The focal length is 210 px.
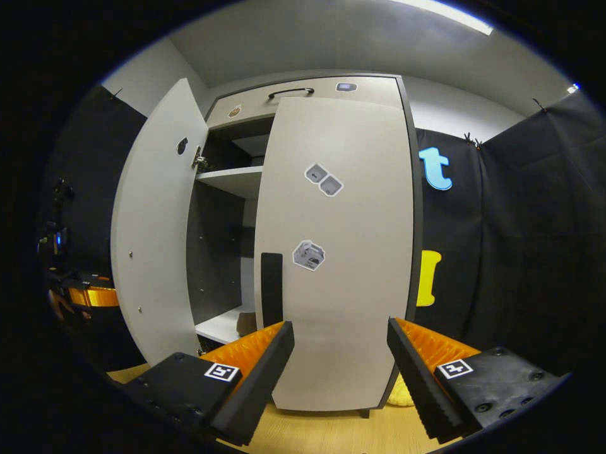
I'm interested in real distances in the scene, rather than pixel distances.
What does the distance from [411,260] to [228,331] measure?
1.586 ft

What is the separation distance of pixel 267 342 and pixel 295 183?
257mm

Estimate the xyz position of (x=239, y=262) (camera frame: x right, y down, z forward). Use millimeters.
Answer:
(-238, 146, 709)

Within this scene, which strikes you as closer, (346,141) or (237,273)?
(346,141)

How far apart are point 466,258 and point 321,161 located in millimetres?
961

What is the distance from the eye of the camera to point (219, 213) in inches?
23.23

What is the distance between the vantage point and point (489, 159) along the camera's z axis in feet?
2.463

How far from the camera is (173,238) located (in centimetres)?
40.5

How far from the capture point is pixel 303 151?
316 millimetres

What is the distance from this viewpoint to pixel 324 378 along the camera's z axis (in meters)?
0.276

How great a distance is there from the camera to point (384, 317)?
0.893ft

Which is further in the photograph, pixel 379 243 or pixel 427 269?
pixel 427 269

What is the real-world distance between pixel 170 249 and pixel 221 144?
378 millimetres

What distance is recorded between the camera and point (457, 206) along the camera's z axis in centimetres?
80.4

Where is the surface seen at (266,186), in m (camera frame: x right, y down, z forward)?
(-0.060, -0.074, 0.316)

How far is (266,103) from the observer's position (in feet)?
1.388

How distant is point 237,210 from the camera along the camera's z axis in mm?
697

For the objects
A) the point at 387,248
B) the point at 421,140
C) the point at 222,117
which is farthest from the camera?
the point at 421,140

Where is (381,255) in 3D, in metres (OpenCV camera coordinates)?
(0.118, 0.048, 0.284)

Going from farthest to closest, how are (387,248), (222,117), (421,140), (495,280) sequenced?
(421,140)
(495,280)
(222,117)
(387,248)

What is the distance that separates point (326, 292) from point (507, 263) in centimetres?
104.7

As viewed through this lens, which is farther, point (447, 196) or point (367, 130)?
point (447, 196)

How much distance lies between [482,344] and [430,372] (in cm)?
123.7
